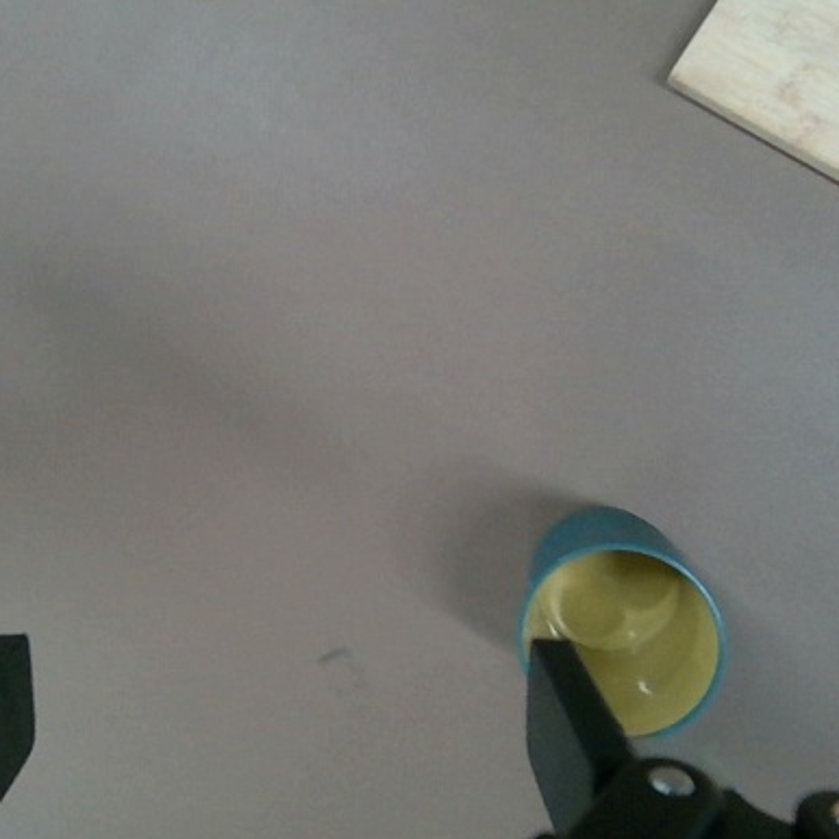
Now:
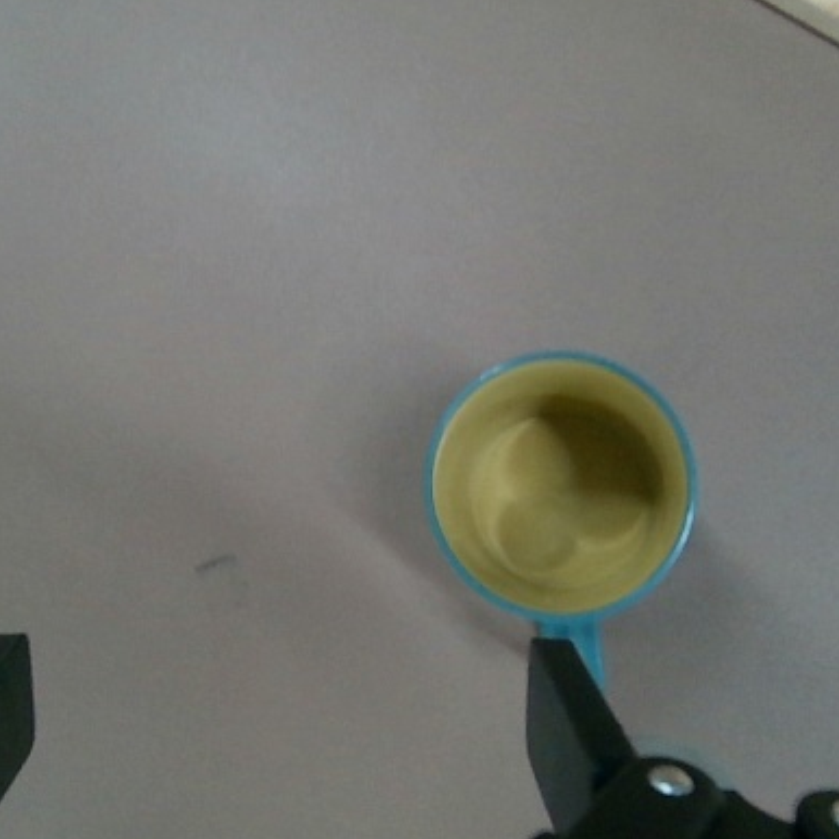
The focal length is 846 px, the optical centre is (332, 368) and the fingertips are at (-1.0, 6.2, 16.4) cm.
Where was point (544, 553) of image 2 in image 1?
[598, 621]
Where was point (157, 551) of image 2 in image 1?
[278, 648]
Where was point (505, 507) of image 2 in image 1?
[563, 592]
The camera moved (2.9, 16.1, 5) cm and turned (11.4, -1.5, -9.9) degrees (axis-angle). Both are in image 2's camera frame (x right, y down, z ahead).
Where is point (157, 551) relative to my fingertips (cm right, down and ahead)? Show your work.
In image 1: (278, 648)
Lens distortion: small
Without the rotation = (278, 648) rotated by (-11.4, 1.5, 9.9) degrees = (229, 836)
Shift in y = 836 - 551 = 285 px
Pixels from centre = 836 - 368 = 468 px
Depth = (focal length × move down - pixels from centre × move ahead) / shift = (846 × 16.1 - 468 × 5) / 285 = (13620.6 - 2340) / 285 = 11280.6 / 285 = 39.6 cm
Right of the camera = (x - centre x) × depth / focal length = (157 - 332) × 39.6 / 846 = -8.2 cm
Down from the camera = (y - centre y) × depth / focal length = (551 - 368) × 39.6 / 846 = 8.6 cm
Offset = (right, down, depth) - fingertips = (-8.2, 8.6, 39.6) - (-1.0, 6.2, 16.4) = (-7.2, 2.4, 23.2) cm
Would the fingertips close on that exact spot? no
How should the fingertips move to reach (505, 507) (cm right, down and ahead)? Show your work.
In image 1: (563, 592)
Lens distortion: small
Without the rotation = (563, 592) rotated by (-11.4, 1.5, 9.9) degrees = (546, 830)
Shift in y = 830 - 507 = 323 px
Pixels from centre = 830 - 368 = 462 px
Depth = (focal length × move down - pixels from centre × move ahead) / shift = (846 × 16.1 - 462 × 5) / 323 = (13620.6 - 2310) / 323 = 11310.6 / 323 = 35.0 cm
Right of the camera = (x - centre x) × depth / focal length = (505 - 332) × 35.0 / 846 = 7.2 cm
Down from the camera = (y - centre y) × depth / focal length = (507 - 368) × 35.0 / 846 = 5.8 cm
Offset = (right, down, depth) - fingertips = (7.2, 5.8, 35.0) - (-1.0, 6.2, 16.4) = (8.2, -0.4, 18.6) cm
Would the fingertips close on that exact spot? no
